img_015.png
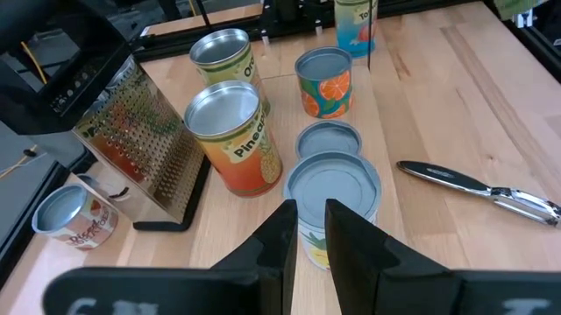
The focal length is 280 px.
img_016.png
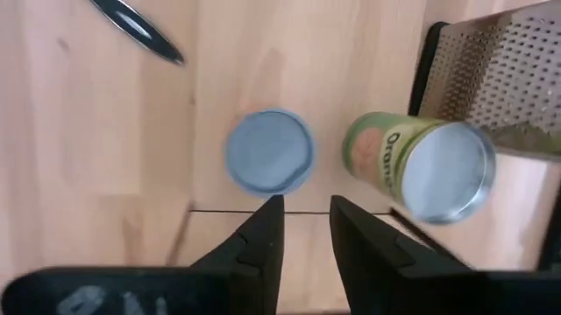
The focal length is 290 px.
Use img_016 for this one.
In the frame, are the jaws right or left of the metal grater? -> left
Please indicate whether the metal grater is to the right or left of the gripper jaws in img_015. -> left
